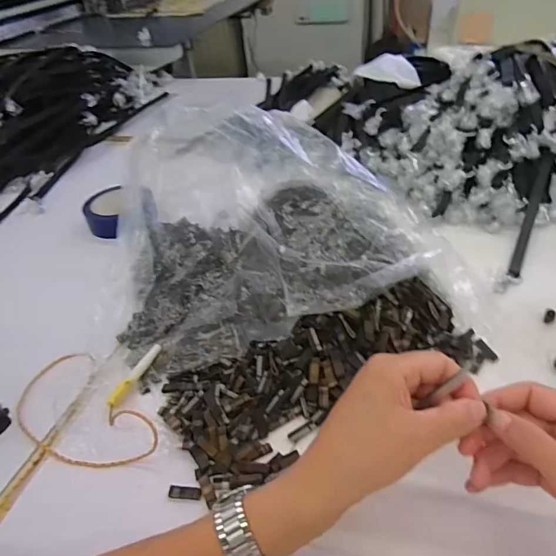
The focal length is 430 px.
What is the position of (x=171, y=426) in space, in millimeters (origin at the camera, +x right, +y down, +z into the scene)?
(-105, 146, 424)

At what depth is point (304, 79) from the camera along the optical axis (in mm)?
1144

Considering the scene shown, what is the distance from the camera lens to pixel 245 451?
1.310ft

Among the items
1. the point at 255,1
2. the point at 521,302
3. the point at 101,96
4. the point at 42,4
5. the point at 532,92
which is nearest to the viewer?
the point at 521,302

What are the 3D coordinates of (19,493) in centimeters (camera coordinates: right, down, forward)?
(-23.5, 19.6, 39.1)

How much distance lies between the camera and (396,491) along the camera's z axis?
365mm

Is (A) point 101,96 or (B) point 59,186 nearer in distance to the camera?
(B) point 59,186

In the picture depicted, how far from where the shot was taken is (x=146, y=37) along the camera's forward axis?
1317mm

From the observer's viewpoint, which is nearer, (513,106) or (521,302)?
(521,302)

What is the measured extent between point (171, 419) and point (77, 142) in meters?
0.892

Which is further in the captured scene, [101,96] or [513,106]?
[101,96]

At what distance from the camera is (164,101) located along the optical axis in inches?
45.77

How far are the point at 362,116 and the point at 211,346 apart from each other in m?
0.553

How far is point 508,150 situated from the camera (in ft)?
2.087

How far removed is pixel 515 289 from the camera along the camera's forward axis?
54.2cm

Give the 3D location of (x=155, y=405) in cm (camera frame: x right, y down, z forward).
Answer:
(-13.0, 13.5, 45.5)

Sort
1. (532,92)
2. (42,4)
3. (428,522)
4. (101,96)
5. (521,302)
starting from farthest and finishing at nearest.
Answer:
(42,4), (101,96), (532,92), (521,302), (428,522)

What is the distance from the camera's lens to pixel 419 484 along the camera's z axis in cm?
36.6

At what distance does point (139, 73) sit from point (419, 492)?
1.254 meters

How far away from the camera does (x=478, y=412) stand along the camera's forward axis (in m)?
0.312

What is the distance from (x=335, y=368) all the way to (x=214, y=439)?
5.47 inches

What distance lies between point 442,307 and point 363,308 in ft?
0.320

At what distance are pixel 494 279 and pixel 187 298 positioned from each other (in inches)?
15.25
